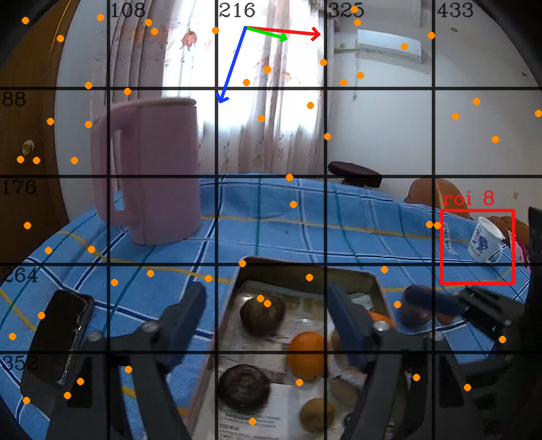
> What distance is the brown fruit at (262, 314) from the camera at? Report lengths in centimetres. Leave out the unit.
17.7
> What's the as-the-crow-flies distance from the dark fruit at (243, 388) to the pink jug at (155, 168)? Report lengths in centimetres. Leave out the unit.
26.6
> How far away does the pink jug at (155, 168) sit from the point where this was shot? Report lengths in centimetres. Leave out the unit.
23.9
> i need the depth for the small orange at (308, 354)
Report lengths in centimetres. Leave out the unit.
13.7
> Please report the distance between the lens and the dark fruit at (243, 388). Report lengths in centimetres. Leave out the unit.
11.2
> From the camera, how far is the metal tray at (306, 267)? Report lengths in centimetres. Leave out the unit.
21.0
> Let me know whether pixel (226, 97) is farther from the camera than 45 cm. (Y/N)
Y.
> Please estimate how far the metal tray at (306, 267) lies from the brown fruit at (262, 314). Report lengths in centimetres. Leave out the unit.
6.8
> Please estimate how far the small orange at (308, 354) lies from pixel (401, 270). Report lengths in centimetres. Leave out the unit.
23.8
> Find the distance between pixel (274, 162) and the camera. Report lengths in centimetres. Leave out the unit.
162.8
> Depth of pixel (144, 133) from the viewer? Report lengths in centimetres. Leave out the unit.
20.9
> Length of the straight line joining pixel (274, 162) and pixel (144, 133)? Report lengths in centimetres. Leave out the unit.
150.3
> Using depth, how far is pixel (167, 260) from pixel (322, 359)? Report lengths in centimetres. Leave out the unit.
22.0
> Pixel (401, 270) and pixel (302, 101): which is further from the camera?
pixel (302, 101)
